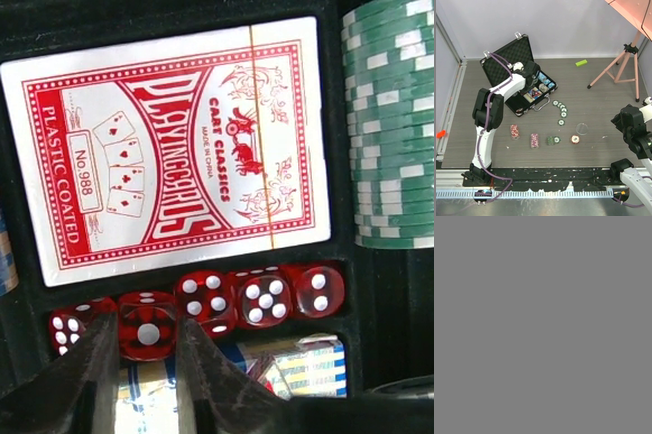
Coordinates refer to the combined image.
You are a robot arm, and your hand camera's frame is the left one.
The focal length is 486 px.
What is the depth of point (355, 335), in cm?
15.9
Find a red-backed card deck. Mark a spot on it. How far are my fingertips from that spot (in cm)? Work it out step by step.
Where the fingertips would meet: at (142, 330), depth ≈ 14.9 cm
Red-backed card deck: at (165, 147), depth ≈ 14.1 cm
Ahead = object depth − fingertip depth = 14.1 − 14.9 = -0.8 cm
Right of the fingertips ≈ 0.7 cm
Down from the fingertips ≈ -5.4 cm
Straight-line distance = √(ahead² + right² + down²) = √((-0.8)² + 0.7² + (-5.4)²) = 5.5 cm
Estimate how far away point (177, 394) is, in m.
0.14
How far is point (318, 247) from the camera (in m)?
0.15
